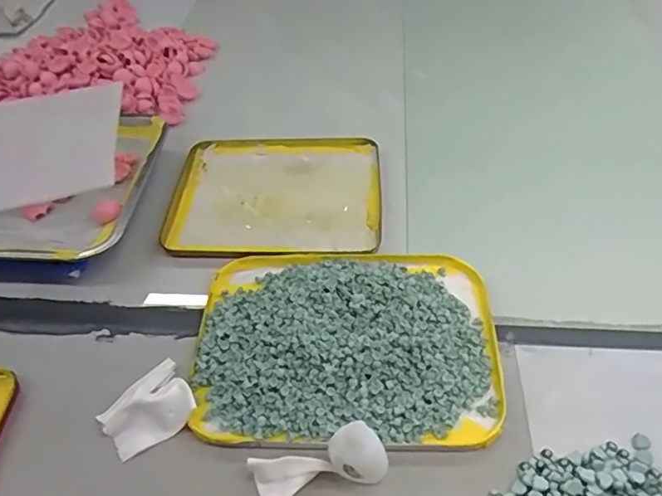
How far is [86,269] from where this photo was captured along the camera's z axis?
595mm

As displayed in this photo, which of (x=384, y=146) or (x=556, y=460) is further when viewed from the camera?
(x=384, y=146)

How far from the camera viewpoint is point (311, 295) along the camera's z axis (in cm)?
53.8

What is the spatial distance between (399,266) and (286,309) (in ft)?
0.430

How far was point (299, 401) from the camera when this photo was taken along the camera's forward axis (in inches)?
18.47

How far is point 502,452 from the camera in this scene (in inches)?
17.46

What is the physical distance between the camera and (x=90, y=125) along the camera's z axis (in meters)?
0.700

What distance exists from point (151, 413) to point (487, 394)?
0.962ft

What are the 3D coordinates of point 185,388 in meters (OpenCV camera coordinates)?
(-0.130, 0.126, 0.487)

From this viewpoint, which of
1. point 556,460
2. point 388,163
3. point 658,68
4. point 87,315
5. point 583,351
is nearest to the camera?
point 556,460

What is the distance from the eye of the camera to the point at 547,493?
0.415 meters

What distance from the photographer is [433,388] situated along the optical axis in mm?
473

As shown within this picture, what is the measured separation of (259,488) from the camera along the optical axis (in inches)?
17.07

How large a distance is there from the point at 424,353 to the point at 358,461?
12.8cm

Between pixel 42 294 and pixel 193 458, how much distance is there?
27.7 centimetres

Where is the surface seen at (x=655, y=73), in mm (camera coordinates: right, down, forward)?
(498, -268, 844)

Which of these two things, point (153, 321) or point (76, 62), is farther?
point (76, 62)

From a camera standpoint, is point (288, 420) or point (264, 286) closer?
point (288, 420)

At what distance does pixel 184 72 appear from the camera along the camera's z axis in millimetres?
893

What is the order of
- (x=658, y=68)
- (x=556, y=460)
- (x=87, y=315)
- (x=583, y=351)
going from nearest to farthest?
1. (x=556, y=460)
2. (x=583, y=351)
3. (x=87, y=315)
4. (x=658, y=68)

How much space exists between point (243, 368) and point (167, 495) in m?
0.119

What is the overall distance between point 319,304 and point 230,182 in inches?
9.57

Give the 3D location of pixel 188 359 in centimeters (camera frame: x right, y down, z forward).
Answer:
(-13.6, 10.6, 51.6)
